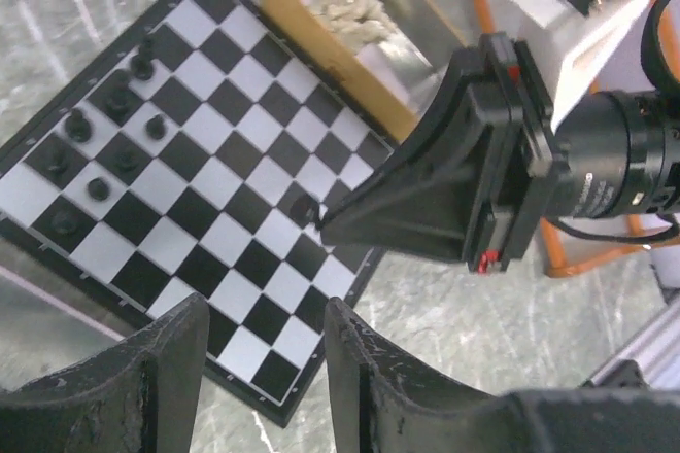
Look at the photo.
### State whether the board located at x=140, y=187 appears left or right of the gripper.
left

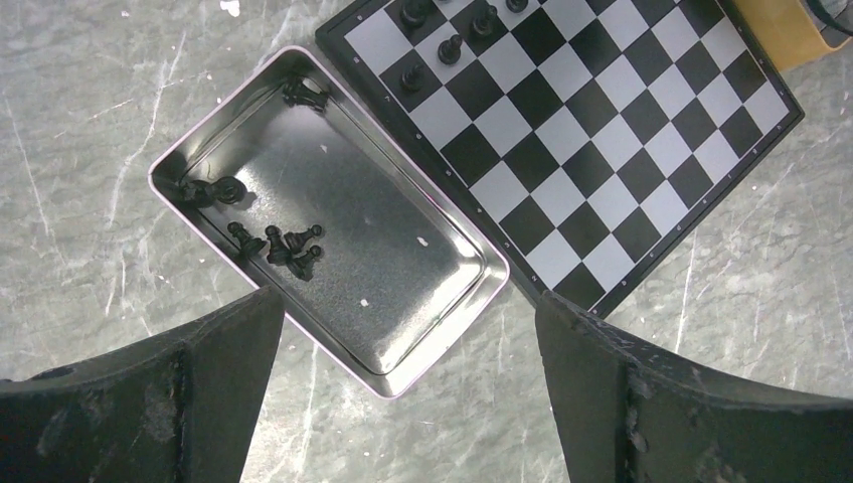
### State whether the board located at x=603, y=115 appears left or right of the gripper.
right

